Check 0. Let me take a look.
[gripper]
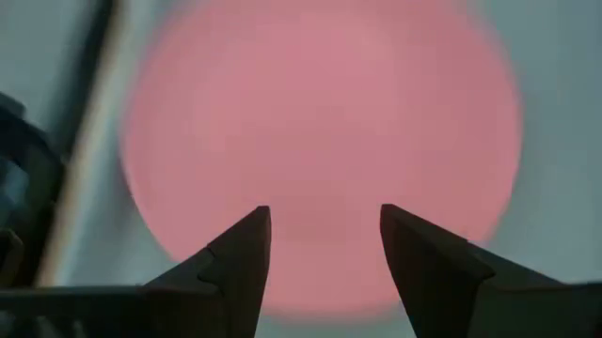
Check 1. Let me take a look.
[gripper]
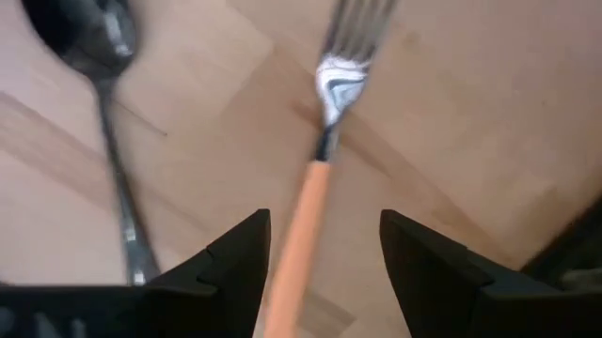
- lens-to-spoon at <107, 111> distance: 13.6 cm
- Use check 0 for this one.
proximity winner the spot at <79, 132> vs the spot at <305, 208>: the spot at <305, 208>
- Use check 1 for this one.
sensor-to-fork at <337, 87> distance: 14.3 cm
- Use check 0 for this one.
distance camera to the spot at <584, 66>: 21.2 cm
